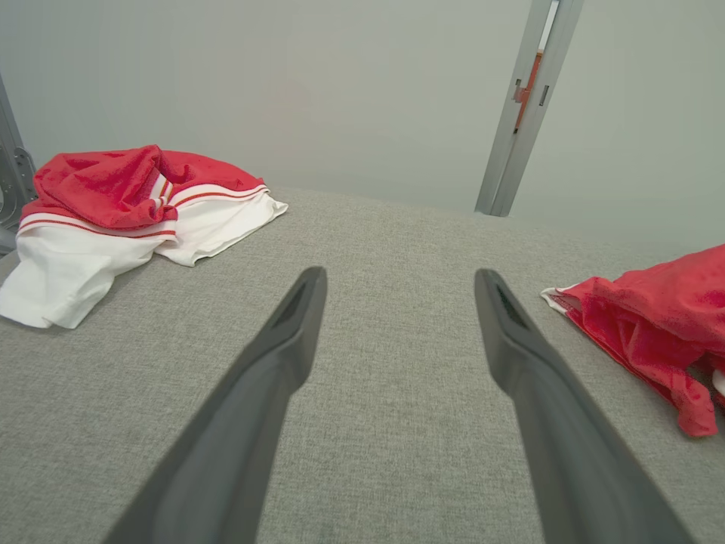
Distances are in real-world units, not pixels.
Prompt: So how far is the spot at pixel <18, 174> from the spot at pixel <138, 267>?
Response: 74.5 cm

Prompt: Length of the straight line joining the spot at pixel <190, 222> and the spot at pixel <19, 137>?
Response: 74.3 cm

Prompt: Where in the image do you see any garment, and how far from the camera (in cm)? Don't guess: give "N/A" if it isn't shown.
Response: <722, 303>, 20.9 cm

